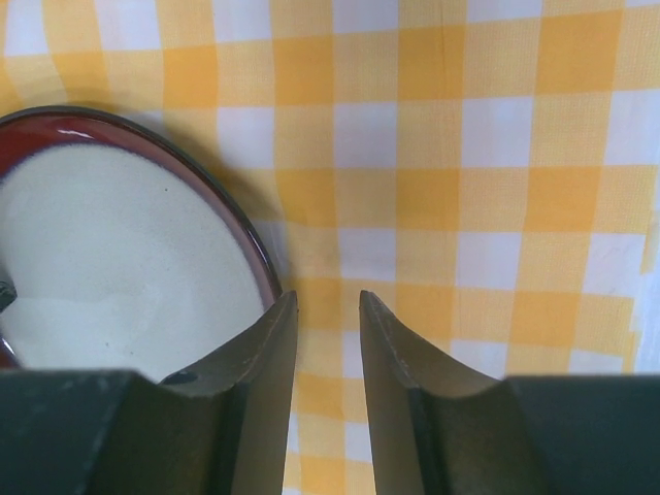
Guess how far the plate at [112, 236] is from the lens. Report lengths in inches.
The camera is 8.0 in from the plate at [112, 236].
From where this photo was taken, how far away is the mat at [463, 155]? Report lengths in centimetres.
The mat at [463, 155] sits about 15.8 cm away.
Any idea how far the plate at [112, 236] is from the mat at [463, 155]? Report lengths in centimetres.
I get 17.3 cm.
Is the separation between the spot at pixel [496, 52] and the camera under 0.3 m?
yes
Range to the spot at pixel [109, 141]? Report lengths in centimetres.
Its depth is about 18.4 cm.
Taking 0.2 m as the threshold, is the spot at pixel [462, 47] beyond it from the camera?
no
